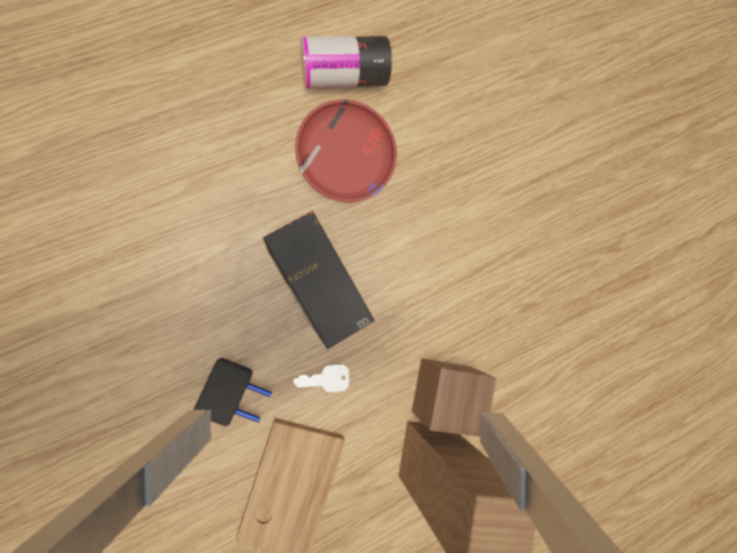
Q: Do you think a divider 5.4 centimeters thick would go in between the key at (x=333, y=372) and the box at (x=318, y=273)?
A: No.
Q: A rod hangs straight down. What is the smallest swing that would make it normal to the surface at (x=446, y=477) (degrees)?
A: 90
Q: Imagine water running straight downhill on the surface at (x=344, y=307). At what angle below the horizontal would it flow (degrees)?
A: 0
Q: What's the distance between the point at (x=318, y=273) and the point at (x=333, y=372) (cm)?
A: 12.3
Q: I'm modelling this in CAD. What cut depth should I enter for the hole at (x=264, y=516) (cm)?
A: 0.3
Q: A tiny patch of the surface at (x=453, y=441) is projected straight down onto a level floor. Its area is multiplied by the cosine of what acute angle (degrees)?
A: 90
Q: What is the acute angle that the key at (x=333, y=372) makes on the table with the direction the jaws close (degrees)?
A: 2
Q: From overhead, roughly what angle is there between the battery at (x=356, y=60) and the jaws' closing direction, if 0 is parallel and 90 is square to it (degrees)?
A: 7
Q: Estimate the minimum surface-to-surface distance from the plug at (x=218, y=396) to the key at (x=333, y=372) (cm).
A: 1.7
